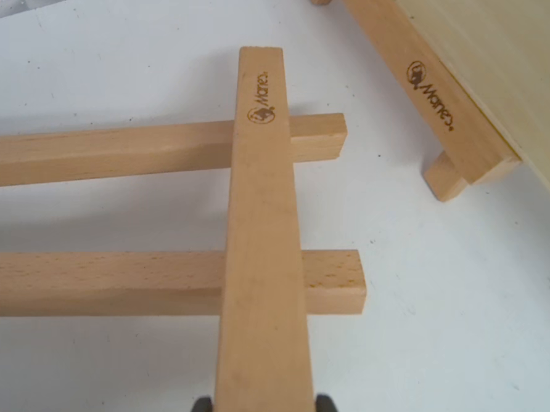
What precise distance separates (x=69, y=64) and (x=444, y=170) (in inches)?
9.33

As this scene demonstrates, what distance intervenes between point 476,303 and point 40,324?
0.208 m

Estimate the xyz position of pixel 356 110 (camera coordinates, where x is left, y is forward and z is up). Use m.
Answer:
(-0.050, 0.261, 0.057)

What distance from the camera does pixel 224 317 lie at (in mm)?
102

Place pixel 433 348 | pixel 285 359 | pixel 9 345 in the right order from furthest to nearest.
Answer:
1. pixel 433 348
2. pixel 9 345
3. pixel 285 359

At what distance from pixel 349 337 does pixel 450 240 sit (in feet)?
0.246

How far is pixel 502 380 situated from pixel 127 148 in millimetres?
199

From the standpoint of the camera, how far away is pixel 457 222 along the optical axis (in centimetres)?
23.7

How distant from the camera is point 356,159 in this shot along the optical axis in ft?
0.806

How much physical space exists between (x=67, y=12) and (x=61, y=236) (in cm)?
16.6

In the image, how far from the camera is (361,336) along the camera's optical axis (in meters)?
0.206

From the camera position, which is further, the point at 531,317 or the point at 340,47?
the point at 340,47

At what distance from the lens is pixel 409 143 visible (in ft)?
0.835

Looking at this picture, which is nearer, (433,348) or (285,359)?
(285,359)

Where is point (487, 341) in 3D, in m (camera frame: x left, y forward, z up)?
(-0.098, 0.214, -0.058)

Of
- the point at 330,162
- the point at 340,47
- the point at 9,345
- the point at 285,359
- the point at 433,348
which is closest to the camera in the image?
the point at 285,359

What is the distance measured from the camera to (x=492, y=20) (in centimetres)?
18.0

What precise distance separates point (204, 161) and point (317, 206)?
6.7 centimetres

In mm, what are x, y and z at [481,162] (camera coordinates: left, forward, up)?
(-94, 201, 20)

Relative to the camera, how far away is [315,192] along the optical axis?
233 mm

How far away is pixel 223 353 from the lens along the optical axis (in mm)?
95

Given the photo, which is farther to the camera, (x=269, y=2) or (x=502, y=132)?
(x=269, y=2)

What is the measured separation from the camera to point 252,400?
8.8 centimetres
